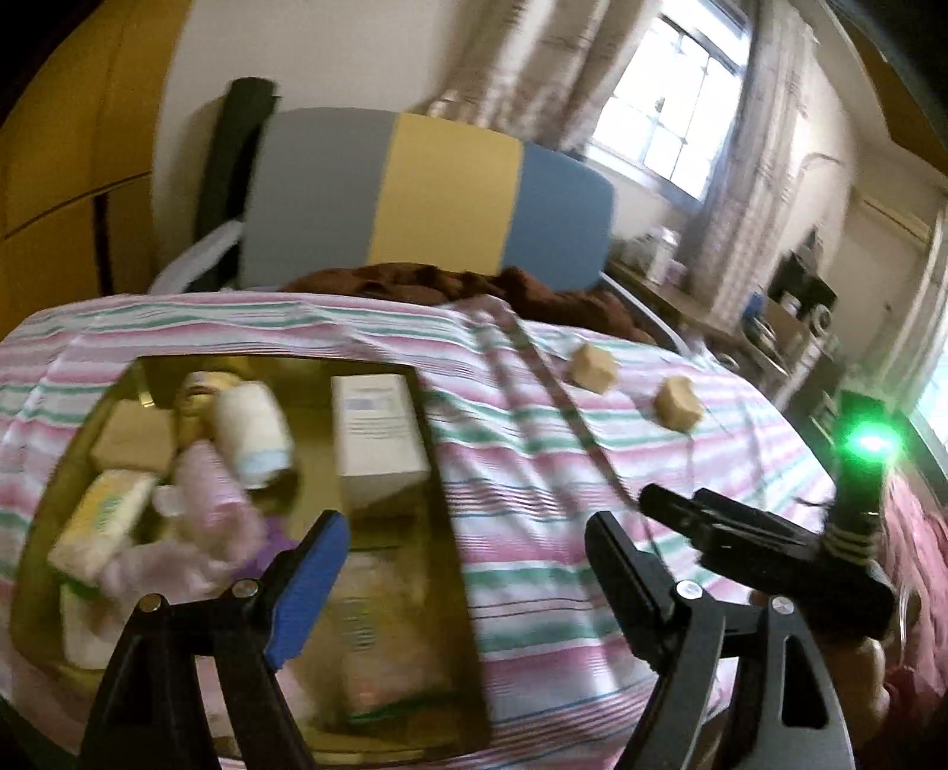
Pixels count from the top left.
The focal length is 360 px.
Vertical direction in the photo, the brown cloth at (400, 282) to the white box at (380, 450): down.
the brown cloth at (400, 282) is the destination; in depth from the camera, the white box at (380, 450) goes farther
